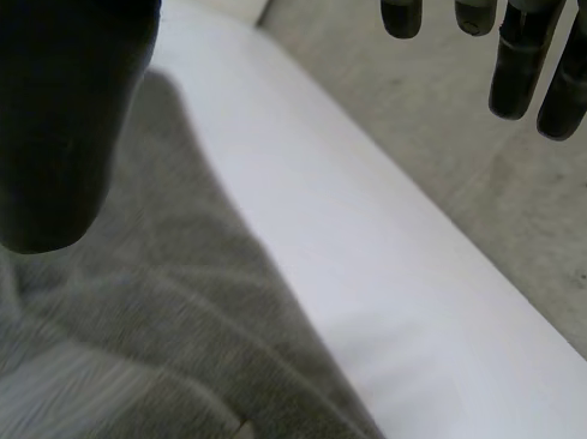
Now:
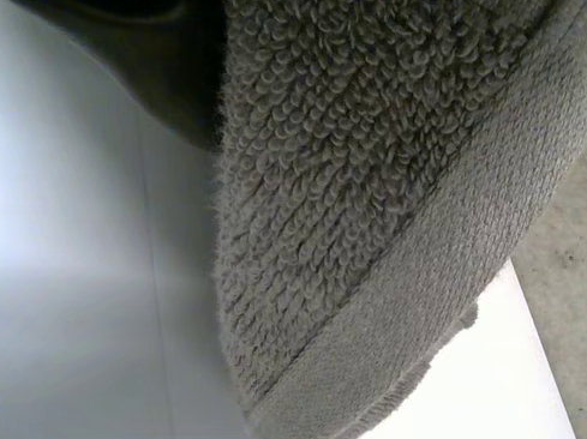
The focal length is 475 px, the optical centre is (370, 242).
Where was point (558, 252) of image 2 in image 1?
[569, 275]
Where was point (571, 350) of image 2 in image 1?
out of view
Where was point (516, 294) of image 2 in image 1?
[549, 333]
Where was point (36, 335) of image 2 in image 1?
out of view
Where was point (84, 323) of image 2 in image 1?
out of view
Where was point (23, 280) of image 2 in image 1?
out of view
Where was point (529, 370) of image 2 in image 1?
out of view
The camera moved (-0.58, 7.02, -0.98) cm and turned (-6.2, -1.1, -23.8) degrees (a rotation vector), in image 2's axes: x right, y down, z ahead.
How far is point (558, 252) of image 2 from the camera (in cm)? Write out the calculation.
Match in image 1: (569, 275)
Lens distortion: small
Corrected for the turn = (569, 275) rotated by (6.2, 1.1, 23.8) degrees = (558, 304)
Disparity in y = 304 − 252 = 52 px
Pixels from centre = 304 − 242 = 62 px
Depth = (focal length × move down − pixels from centre × move ahead) / disparity = (475 × 7.02 − 62 × (-0.98)) / 52 = (3334.5 − (-60.76)) / 52 = 3395.26 / 52 = 65.3 cm
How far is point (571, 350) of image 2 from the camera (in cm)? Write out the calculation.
Match in image 1: out of view, so can't triangulate
Depth by eye ≈ 61.5 cm
